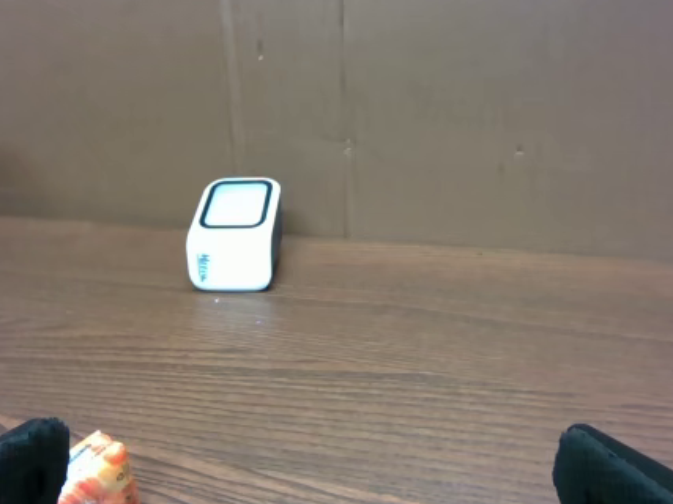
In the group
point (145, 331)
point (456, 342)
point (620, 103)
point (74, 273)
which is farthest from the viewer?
point (74, 273)

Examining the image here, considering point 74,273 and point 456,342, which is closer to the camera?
point 456,342

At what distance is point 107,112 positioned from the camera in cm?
67.7

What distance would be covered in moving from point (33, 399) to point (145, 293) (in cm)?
17.2

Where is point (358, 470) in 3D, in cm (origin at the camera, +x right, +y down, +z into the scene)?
(1.4, 13.7, 31.9)

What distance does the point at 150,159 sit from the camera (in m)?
0.688

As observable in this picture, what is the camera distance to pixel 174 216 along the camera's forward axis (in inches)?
28.12

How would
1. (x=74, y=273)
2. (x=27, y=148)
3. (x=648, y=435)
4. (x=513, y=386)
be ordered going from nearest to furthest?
(x=648, y=435) < (x=513, y=386) < (x=74, y=273) < (x=27, y=148)

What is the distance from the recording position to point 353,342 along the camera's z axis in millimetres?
444

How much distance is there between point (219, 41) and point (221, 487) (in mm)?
492

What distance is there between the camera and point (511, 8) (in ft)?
1.670

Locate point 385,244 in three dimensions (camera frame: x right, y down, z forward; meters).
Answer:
(0.059, -0.008, 0.629)

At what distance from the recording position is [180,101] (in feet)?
2.106

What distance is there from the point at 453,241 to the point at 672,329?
0.790ft

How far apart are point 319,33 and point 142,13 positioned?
22.4cm

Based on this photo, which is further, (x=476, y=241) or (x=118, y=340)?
(x=476, y=241)

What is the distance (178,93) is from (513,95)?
0.395 m

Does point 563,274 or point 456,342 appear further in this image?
point 563,274

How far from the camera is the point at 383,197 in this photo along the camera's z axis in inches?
24.43

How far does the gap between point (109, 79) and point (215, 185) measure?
9.06 inches

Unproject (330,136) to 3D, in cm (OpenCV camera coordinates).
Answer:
(-0.8, -13.7, 60.8)

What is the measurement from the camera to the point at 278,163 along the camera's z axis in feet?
2.098

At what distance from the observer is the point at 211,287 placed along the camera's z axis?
1.743 feet
